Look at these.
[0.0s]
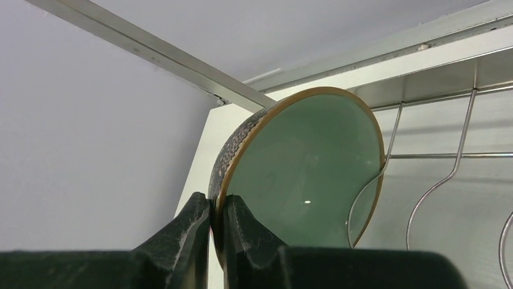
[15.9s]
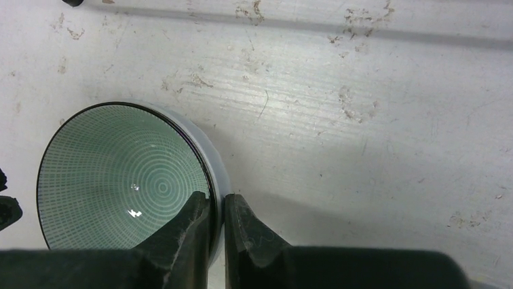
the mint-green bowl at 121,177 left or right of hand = Left.
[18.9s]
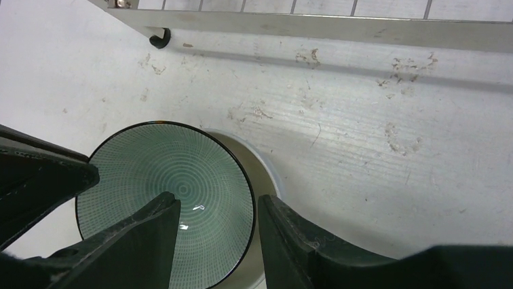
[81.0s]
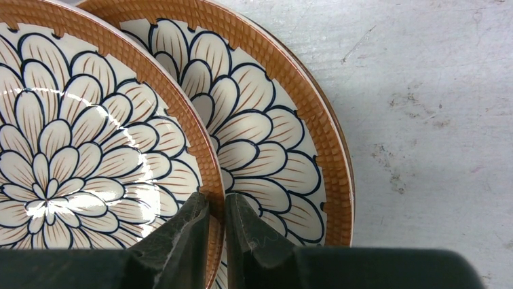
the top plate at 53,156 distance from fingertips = 9.6 centimetres.
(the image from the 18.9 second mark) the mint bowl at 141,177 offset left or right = Left: 5.1 centimetres.
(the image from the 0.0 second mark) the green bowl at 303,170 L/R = Right.
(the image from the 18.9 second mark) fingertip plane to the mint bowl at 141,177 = 3.7 centimetres.
